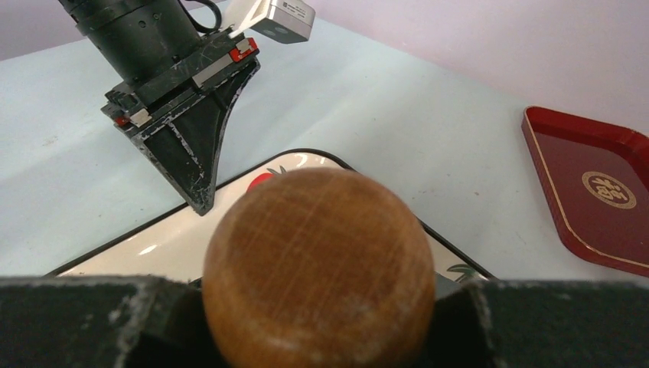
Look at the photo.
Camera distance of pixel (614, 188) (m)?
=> 0.365 metres
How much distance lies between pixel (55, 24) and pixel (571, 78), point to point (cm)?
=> 69.9 centimetres
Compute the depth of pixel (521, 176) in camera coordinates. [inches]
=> 14.2 inches
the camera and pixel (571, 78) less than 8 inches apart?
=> No
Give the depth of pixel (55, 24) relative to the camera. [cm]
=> 43.6 centimetres
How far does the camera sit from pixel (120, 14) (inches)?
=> 7.0 inches
